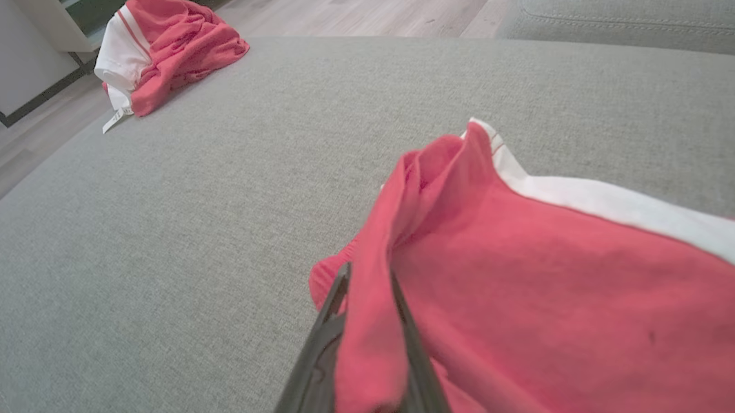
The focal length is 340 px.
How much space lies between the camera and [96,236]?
264 millimetres

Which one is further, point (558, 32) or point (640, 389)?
point (558, 32)

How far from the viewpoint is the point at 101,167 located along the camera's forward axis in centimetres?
33.4

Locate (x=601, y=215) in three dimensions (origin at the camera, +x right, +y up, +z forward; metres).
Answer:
(0.097, -0.004, 0.141)

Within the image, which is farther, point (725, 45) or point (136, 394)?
point (725, 45)

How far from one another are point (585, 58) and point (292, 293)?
285mm

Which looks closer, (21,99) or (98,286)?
(98,286)

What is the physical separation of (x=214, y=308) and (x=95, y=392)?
0.289ft

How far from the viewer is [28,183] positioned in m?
0.369

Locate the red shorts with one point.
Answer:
(574, 299)

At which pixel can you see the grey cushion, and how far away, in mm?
[194,210], 248 mm

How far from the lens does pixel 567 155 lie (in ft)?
0.657

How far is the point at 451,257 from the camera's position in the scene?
0.437ft

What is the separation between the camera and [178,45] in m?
0.415

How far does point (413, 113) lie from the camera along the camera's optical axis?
0.862 feet

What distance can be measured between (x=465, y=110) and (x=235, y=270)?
0.190 meters

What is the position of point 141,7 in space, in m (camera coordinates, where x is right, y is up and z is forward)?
(-0.268, 0.236, 0.414)

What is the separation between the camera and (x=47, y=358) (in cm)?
20.8

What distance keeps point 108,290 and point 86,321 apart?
0.079ft
